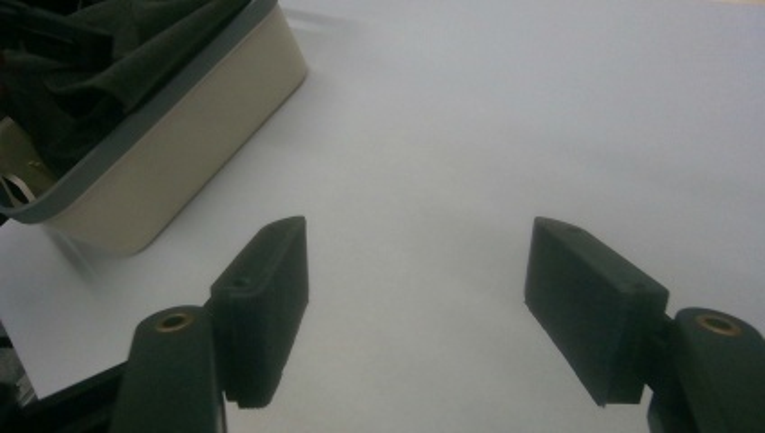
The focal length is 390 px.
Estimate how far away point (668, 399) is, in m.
0.063
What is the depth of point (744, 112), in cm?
23.5
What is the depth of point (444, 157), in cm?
28.5
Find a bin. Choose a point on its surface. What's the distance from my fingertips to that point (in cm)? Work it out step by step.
Where the fingertips would meet: at (413, 239), depth ≈ 11.2 cm
Bin: at (181, 154), depth ≈ 31.5 cm
Ahead = object depth − fingertip depth = 31.5 − 11.2 = 20.3 cm
Right of the fingertips ≈ -17.1 cm
Down from the fingertips ≈ -5.7 cm
Distance = √(ahead² + right² + down²) = √(20.3² + (-17.1)² + (-5.7)²) = 27.1 cm
